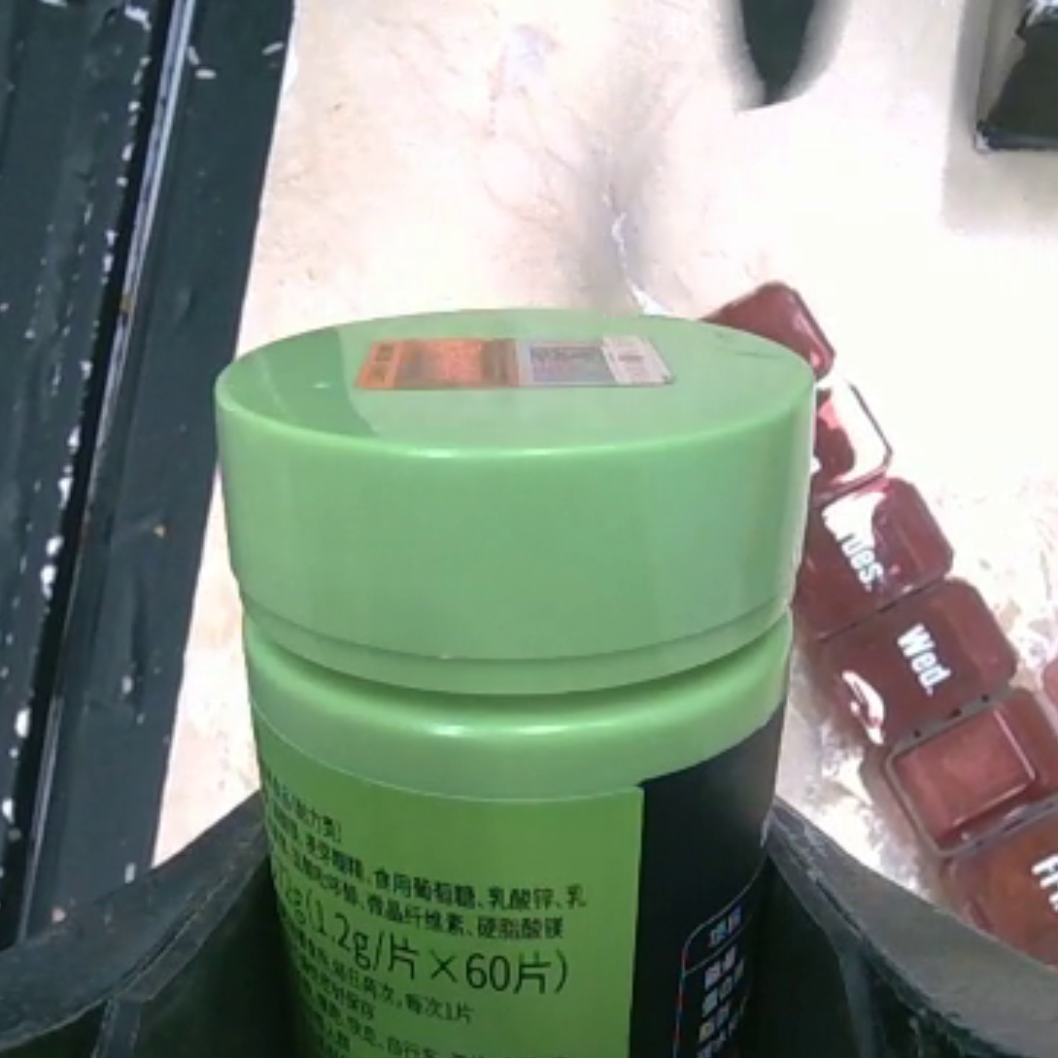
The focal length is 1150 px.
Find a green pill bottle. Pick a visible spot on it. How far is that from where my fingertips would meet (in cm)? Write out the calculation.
Where the fingertips would meet: pixel (522, 800), depth ≈ 14.9 cm
Green pill bottle: pixel (514, 526), depth ≈ 7.7 cm
Forward = object depth − fingertip depth = 7.7 − 14.9 = -7.2 cm
Right of the fingertips ≈ 0.0 cm
Down from the fingertips ≈ -2.7 cm
Distance = √(forward² + right² + down²) = √((-7.2)² + 0.0² + (-2.7)²) = 7.7 cm
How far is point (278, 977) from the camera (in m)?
0.115
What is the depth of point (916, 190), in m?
0.307
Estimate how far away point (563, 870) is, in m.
0.089
